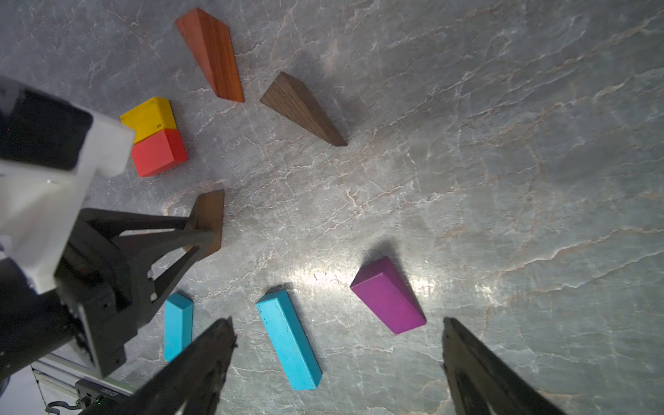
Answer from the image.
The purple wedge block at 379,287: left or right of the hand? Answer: right
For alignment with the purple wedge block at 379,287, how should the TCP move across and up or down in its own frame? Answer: 0.033 metres to the right and 0.038 metres down
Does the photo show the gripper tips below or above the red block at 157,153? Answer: below
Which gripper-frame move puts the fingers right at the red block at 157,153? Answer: 0.175 metres to the left, 0.026 metres up and 0.162 metres forward
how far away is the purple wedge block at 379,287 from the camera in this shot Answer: about 0.168 metres
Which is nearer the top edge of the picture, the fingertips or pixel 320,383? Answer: the fingertips
